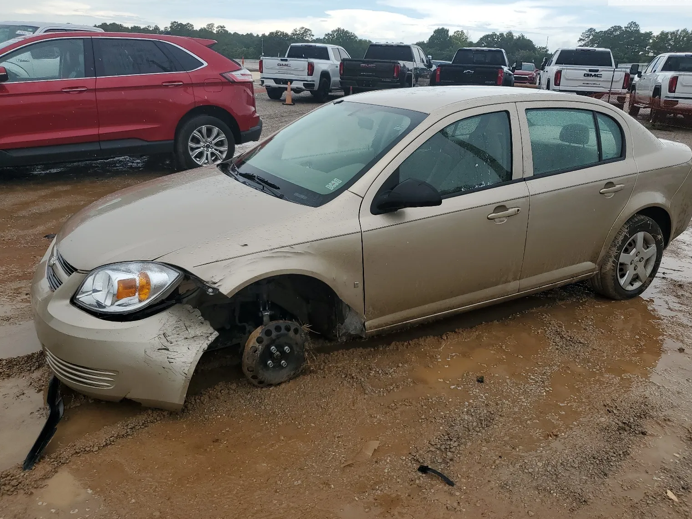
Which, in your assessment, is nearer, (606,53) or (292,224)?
(292,224)

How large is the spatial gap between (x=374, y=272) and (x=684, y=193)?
295 cm

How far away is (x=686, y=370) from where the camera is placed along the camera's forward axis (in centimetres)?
372

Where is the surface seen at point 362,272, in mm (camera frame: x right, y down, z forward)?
(94, 70, 3244)

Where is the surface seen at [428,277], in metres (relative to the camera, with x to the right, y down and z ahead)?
(0.49, 0.11, 3.49)

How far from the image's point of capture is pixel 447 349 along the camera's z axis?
12.6 ft

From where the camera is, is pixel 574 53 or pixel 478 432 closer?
pixel 478 432

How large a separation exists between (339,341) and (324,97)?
16.2m

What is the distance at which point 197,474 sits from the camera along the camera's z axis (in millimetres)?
2636

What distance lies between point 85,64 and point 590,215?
6.26 m

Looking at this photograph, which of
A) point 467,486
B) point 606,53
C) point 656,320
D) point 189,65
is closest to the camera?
point 467,486

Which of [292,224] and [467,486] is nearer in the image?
[467,486]

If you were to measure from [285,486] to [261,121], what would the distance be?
7049 mm

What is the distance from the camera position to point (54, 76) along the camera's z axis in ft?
23.1

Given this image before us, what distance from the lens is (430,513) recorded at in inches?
96.6

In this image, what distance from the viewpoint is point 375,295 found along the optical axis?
131 inches

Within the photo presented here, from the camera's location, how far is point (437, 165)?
3.53m

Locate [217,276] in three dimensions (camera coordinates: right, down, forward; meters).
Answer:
(-0.63, 0.08, 2.85)

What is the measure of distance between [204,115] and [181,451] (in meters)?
6.18

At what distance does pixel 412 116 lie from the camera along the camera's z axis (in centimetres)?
362

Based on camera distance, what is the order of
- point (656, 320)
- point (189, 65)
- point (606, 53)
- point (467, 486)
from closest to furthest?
point (467, 486) → point (656, 320) → point (189, 65) → point (606, 53)

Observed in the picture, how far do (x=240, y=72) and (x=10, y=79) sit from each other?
2.96m

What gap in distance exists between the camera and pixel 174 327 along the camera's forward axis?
2.82 m
